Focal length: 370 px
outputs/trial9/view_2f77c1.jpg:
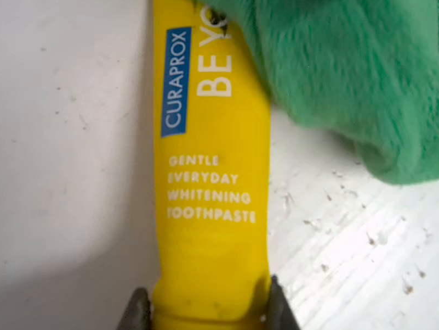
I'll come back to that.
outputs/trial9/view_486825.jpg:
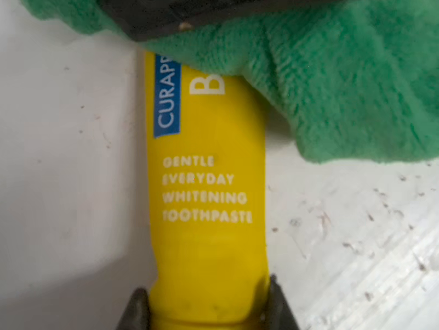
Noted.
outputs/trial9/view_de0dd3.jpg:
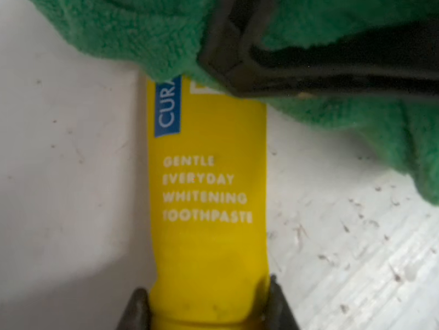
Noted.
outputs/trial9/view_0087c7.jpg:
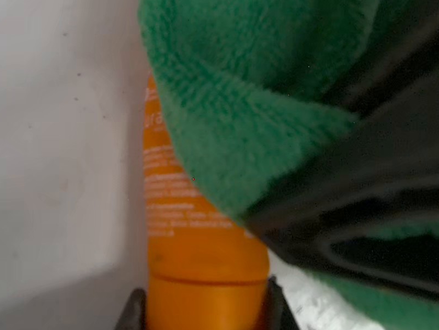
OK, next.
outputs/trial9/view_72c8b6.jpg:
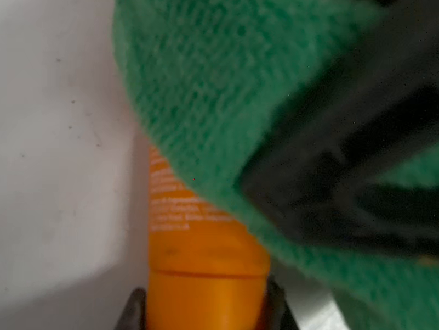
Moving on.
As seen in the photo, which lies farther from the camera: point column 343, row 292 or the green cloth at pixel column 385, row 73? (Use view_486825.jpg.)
Looks like point column 343, row 292.
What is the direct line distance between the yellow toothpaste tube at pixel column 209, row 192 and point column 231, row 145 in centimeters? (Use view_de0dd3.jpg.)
Estimated: 1.2 cm.
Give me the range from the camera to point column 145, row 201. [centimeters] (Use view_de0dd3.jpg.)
Estimated at 11.0 cm.
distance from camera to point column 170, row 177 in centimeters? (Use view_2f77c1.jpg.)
The depth is 10.1 cm.
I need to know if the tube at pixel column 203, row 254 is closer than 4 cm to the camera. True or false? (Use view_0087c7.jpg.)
false
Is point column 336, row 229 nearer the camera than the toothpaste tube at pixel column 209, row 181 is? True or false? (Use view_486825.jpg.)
false
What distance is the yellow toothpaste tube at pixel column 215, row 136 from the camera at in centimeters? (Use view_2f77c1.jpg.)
The depth is 9.9 cm.
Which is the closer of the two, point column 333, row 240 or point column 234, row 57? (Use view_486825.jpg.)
It's point column 234, row 57.
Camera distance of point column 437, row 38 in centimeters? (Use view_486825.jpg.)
7.7 cm.
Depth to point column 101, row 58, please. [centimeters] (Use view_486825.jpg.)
Approximately 11.2 cm.
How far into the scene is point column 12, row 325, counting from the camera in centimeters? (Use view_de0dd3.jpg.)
The depth is 10.4 cm.
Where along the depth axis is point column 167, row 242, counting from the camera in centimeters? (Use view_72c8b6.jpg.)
Depth: 9.0 cm.
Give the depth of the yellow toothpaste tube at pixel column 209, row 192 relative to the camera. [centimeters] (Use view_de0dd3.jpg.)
Approximately 9.3 cm.
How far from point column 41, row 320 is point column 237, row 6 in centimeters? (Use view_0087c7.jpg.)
They're about 9.0 cm apart.
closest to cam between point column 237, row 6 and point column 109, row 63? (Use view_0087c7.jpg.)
That's point column 237, row 6.
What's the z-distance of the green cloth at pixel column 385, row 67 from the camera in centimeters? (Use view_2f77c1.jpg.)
I'd estimate 8.8 cm.
